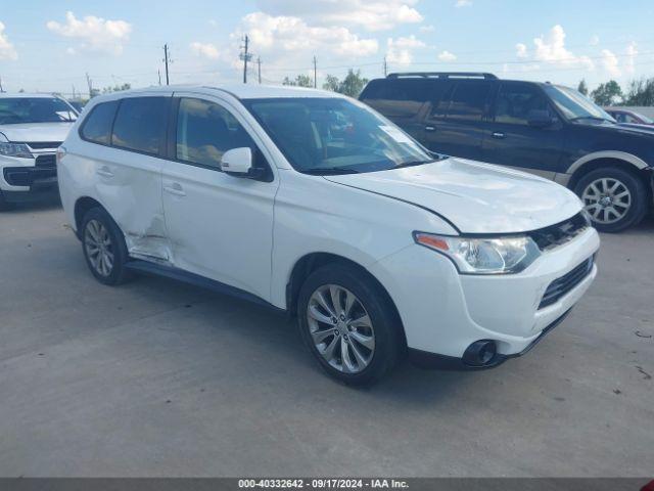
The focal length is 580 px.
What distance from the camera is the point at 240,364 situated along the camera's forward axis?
3959mm

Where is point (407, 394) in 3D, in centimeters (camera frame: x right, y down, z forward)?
(50, 92, 357)

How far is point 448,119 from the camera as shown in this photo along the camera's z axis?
27.9ft

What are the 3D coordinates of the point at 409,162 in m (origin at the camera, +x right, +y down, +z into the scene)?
(0.62, -0.62, 4.33)

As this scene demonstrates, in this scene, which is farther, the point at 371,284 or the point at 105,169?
the point at 105,169

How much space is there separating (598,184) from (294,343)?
5.14 metres

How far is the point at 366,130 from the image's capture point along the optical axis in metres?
4.56

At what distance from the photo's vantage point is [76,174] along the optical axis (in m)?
5.52

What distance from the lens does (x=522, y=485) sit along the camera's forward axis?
8.97 feet

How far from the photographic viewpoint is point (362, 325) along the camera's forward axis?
11.3 ft

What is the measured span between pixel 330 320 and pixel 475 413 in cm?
101

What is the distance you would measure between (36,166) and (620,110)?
50.8ft

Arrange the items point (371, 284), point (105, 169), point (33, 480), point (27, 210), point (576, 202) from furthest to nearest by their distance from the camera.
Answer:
point (27, 210) → point (105, 169) → point (576, 202) → point (371, 284) → point (33, 480)

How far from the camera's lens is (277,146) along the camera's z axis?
12.8 ft

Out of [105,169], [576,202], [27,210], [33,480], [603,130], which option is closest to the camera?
[33,480]

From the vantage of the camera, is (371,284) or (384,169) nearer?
(371,284)

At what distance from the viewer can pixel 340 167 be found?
3.91m

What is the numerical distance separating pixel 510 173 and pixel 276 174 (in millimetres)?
1764

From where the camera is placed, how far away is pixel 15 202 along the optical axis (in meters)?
8.92

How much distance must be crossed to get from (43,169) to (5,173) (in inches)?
20.4

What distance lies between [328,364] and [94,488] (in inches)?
59.6

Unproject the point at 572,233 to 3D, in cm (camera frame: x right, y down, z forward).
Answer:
(155, -7, 364)
